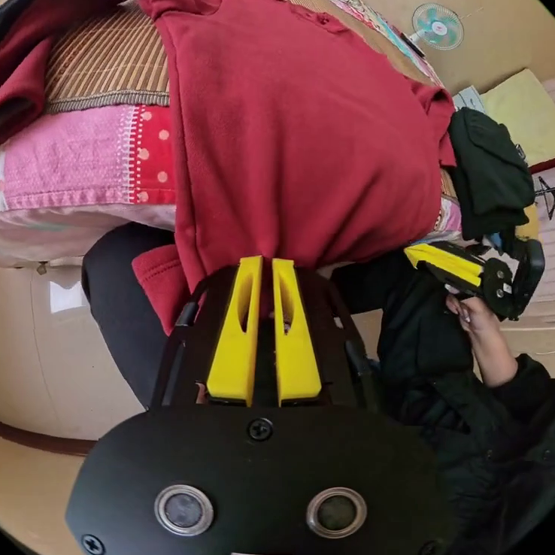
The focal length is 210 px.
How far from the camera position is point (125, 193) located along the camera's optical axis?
14.4cm

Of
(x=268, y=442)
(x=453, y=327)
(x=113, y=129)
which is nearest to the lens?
(x=268, y=442)

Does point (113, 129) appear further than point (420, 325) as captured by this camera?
No

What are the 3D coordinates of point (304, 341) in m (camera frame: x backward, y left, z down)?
(-0.079, -0.011, 0.025)

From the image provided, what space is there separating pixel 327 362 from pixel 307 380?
0.010m

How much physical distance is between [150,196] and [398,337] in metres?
0.565

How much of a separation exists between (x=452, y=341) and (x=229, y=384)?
551 mm

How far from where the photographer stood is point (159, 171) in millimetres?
150

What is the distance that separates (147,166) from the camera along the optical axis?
5.60 inches

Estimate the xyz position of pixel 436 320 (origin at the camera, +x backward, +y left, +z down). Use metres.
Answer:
(-0.448, -0.406, 0.115)

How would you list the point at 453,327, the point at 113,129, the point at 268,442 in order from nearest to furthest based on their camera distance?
1. the point at 268,442
2. the point at 113,129
3. the point at 453,327

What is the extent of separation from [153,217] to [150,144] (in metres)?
0.074

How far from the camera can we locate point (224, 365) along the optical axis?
0.226ft

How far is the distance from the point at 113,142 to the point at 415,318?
649 mm

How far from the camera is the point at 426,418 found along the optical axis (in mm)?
256

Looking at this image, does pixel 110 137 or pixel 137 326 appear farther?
pixel 137 326

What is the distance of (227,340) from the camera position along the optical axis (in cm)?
7.7

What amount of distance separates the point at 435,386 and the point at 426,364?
0.065 m

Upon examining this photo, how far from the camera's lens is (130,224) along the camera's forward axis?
0.229 meters

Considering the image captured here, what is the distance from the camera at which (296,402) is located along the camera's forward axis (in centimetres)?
6.2

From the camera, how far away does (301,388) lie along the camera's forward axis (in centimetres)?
6.4

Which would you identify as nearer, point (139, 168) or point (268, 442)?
point (268, 442)

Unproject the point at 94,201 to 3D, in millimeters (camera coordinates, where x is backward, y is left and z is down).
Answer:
(-132, 157, -63)
